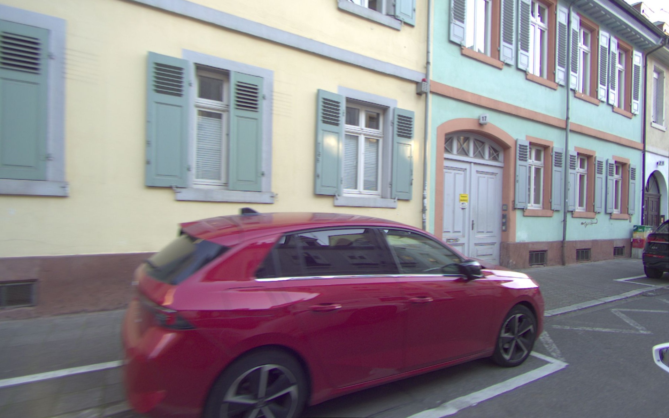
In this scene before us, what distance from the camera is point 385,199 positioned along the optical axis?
22.6 feet

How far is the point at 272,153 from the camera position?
569 centimetres

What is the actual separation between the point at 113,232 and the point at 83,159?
969 millimetres

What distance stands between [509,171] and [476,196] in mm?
1225

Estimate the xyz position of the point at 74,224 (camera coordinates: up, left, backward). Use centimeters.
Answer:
(-16, 333, -436)

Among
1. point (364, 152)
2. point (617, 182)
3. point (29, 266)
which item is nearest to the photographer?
point (29, 266)

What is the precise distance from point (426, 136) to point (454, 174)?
4.70 feet

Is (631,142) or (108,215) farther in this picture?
(631,142)

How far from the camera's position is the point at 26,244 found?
411cm

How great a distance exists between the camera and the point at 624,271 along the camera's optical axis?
946 centimetres

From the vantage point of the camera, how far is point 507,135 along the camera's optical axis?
29.6 feet

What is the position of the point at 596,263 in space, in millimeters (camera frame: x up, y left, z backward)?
(-1521, -7883, -10437)

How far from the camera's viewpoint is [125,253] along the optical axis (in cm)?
460

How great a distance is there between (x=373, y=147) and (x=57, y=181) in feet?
17.0

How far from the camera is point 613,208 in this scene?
12.7 metres

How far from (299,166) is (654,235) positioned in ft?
29.3

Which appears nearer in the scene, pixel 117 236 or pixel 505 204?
pixel 117 236

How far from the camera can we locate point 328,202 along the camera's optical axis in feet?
20.5

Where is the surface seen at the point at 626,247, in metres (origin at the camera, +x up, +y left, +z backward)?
(-1.27, -10.75, -12.75)

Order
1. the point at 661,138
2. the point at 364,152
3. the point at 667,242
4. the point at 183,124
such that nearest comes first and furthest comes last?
the point at 183,124, the point at 364,152, the point at 667,242, the point at 661,138

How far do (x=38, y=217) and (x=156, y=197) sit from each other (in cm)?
130

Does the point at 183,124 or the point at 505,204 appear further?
the point at 505,204

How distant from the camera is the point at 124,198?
15.2 feet
